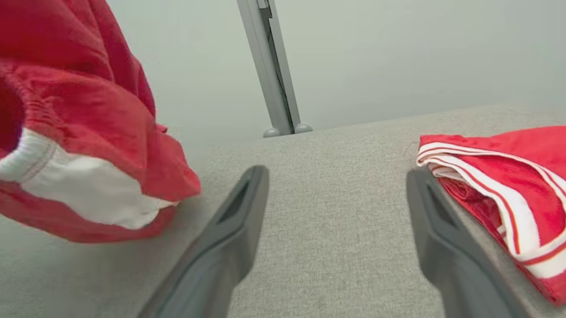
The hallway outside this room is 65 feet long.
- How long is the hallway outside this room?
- 65 feet
- Please tell me the depth of the spot @ 27,91 as seen from the camera. Reply in plain English.
- 0.176 m.
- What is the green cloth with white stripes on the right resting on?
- It's red, not green, and rests on a grey surface.
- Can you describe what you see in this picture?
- Two red and white pieces of fabric are on either side of a grey textured surface, with a metal post behind and dark gripper fingers in front.
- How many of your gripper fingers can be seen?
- Two of my gripper fingers can be seen.
